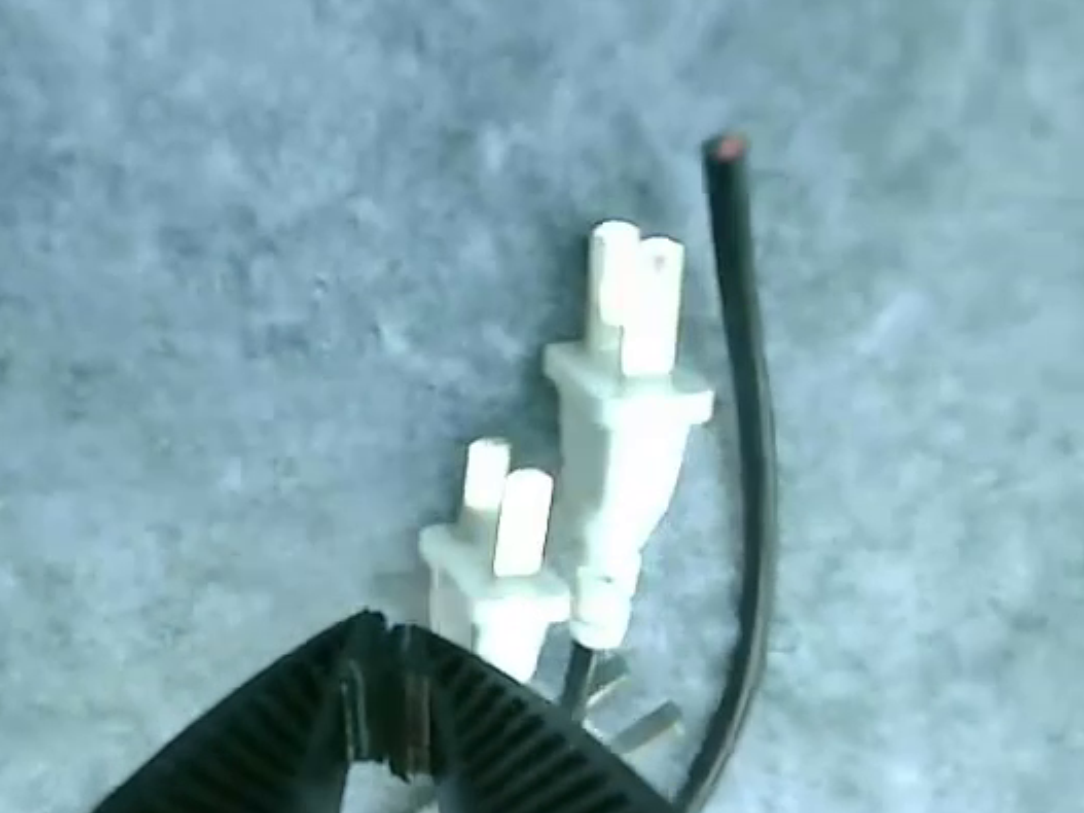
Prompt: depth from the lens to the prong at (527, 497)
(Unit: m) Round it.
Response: 0.13 meters

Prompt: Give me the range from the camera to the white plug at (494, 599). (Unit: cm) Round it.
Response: 13 centimeters

